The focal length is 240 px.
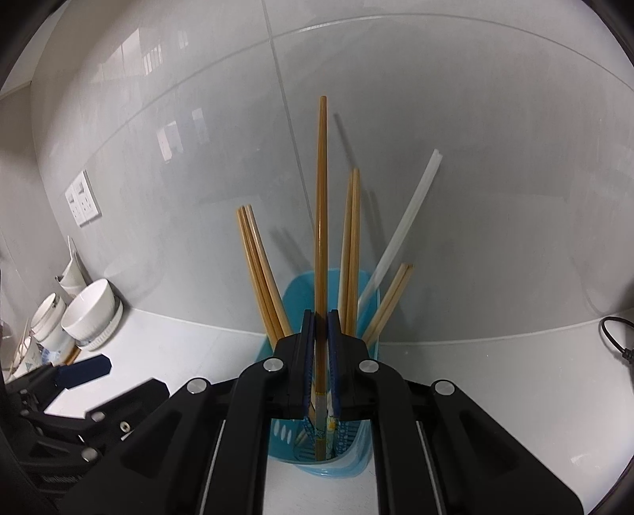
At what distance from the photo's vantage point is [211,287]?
0.288m

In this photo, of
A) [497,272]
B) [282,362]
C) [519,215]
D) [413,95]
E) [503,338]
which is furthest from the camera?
[503,338]

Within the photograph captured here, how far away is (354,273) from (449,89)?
0.140 metres

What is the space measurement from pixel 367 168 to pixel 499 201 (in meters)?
0.107

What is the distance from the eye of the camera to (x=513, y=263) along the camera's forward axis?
0.173 m

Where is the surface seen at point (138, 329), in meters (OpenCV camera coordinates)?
(-0.365, 0.142, 0.368)

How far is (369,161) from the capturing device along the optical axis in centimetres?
16.1

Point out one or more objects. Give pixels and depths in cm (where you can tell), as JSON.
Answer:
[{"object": "holder", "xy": [297, 293], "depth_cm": 20.4}, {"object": "long brown chopstick", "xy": [321, 205], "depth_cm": 12.6}, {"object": "black cable", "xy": [627, 354]}]

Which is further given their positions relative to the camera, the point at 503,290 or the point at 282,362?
the point at 503,290

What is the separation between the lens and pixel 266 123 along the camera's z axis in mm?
159

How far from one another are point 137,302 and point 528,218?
24.63 inches

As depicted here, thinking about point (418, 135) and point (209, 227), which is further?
point (209, 227)

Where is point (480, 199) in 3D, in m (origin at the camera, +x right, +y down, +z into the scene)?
(0.119, -0.044, 0.154)

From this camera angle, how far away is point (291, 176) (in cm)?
18.2

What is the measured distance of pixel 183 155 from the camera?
7.42 inches

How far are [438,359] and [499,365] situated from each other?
0.254 feet

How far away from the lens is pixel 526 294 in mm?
186

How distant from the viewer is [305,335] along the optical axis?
3.88 inches
